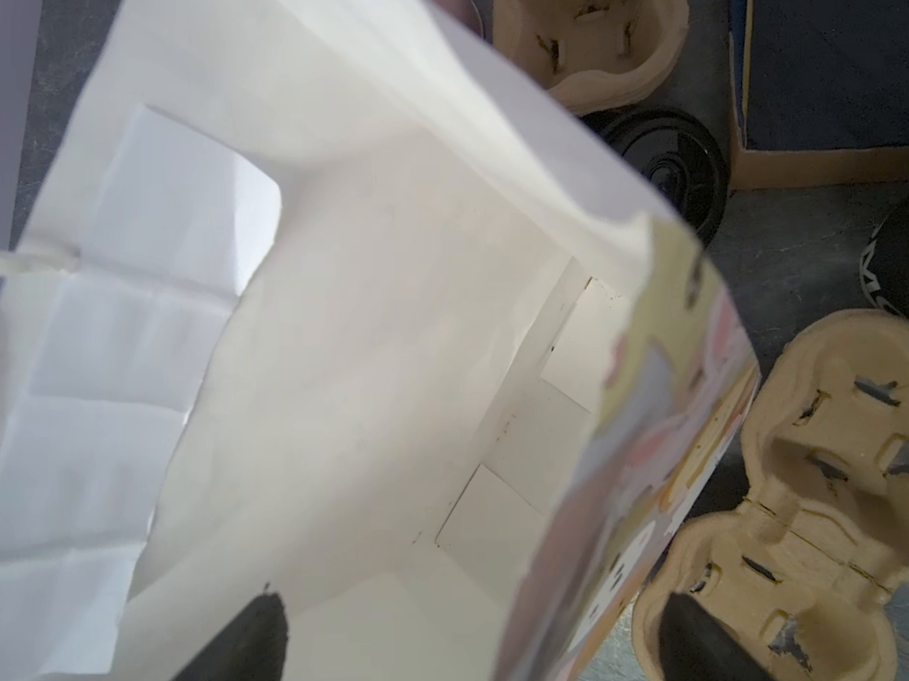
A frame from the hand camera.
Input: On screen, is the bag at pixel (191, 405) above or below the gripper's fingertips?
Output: above
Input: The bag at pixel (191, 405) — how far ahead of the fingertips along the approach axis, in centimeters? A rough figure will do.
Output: 5 cm
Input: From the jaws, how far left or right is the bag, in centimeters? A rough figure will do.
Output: left 8 cm
